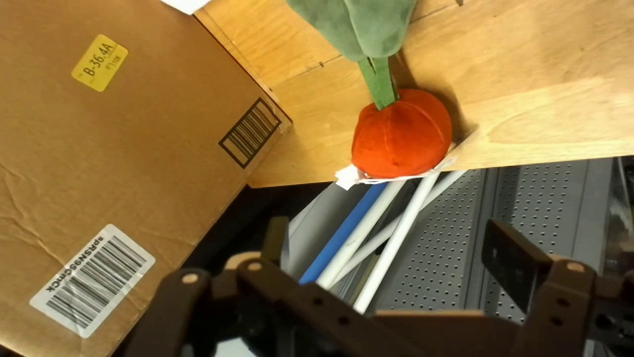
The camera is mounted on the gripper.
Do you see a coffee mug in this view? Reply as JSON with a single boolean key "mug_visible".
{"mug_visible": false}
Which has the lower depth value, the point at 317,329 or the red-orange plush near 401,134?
point at 317,329
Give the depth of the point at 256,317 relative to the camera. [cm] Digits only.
11.5
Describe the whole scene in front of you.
A red-orange plush object with a green stem and leaves lies near the edge of a light wooden surface, next to a large brown cardboard box with barcode labels. Beyond the edge of the wood there are white and blue rods and a grey perforated surface. Dark gripper parts are visible along the bottom of the view.
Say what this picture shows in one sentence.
It shows a view past a dark gripper of a red-orange plush object with green leaves on a wooden surface, beside a labelled cardboard box.
